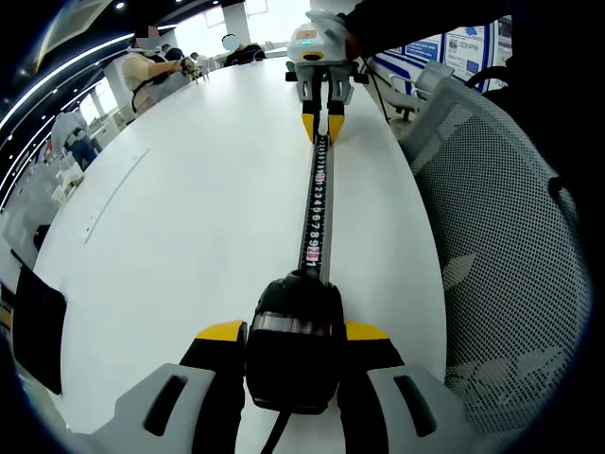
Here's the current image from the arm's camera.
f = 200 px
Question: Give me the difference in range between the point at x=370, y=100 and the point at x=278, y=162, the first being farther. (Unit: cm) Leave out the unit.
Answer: 14.5

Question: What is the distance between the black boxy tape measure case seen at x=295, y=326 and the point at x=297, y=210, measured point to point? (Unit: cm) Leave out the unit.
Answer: 15.8

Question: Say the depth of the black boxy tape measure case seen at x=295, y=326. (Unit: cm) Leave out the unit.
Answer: 8.4

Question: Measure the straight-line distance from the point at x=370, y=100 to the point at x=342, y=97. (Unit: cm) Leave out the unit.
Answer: 27.7

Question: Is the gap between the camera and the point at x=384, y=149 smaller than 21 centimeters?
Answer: no

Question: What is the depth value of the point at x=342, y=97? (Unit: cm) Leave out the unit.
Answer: 23.8

